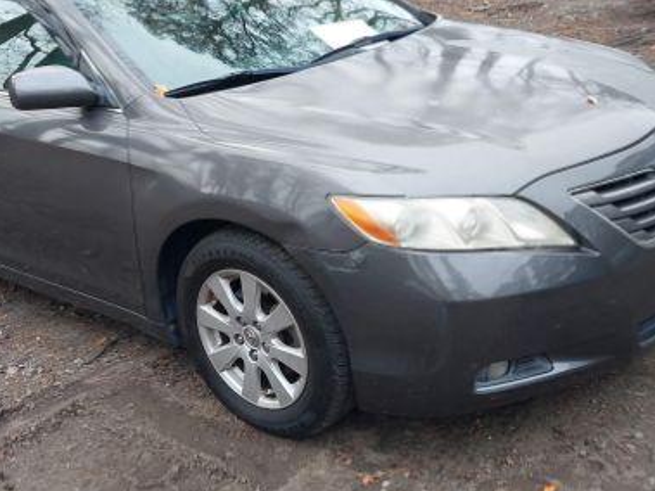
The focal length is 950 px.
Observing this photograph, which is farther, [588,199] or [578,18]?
[578,18]

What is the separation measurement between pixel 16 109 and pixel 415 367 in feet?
6.26

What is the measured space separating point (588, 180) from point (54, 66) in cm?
199

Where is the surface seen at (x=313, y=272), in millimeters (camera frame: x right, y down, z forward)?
(-44, 83, 2982)

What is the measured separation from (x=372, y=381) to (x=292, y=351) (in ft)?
1.00

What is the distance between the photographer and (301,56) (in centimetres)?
382

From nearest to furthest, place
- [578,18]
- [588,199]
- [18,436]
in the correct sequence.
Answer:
1. [588,199]
2. [18,436]
3. [578,18]

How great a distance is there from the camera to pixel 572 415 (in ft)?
11.1

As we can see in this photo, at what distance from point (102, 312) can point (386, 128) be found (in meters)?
1.46

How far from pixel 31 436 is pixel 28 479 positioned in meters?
0.27

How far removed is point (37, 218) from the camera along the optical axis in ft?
12.8

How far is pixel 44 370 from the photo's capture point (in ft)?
13.2

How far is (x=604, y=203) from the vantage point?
2.97m

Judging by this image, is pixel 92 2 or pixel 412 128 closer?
pixel 412 128

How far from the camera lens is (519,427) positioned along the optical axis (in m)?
3.35

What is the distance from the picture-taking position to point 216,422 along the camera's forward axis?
11.6 ft

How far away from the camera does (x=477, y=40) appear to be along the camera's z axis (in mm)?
4177

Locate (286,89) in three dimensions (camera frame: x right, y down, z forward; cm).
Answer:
(-15, -58, 350)

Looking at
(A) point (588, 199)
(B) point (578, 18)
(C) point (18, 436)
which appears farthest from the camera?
(B) point (578, 18)

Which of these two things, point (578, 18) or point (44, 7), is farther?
point (578, 18)

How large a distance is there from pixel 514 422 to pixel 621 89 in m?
1.26

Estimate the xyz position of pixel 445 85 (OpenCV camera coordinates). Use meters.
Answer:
(0.43, -0.59, 3.53)

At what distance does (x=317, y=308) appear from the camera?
301 centimetres
